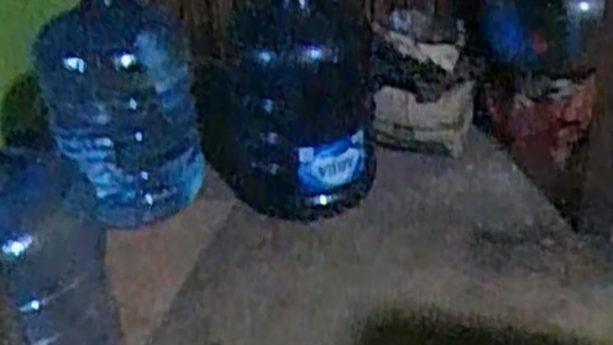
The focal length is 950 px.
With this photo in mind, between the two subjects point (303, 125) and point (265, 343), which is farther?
point (303, 125)

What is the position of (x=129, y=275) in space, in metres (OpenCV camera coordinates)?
(-0.269, 0.156, 1.482)

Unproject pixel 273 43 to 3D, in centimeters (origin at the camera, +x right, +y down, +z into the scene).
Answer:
(-5.1, -20.4, 151.2)

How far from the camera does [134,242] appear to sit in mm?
1501

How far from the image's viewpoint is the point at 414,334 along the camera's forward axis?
4.827 feet

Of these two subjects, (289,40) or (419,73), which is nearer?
(289,40)

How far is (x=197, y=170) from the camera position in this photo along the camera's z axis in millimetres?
1654

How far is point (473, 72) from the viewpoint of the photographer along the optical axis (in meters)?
1.73

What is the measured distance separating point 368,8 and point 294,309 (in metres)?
0.54

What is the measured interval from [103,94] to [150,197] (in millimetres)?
212

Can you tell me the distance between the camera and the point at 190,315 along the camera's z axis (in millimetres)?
1505

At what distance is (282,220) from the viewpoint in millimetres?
1676

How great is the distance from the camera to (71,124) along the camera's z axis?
5.040 ft

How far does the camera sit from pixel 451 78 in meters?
1.74

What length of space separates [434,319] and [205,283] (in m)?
0.37

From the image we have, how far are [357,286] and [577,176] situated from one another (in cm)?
46.8

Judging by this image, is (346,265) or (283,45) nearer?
(283,45)

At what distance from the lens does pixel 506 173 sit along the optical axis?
181.1cm

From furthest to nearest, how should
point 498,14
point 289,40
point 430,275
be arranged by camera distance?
point 430,275 → point 498,14 → point 289,40

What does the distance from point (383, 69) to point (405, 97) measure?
73mm

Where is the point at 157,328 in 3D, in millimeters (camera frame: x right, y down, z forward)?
(-225, 237, 1479)

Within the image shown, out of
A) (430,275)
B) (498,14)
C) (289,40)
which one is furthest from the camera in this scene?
(430,275)

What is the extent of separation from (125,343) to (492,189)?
760mm
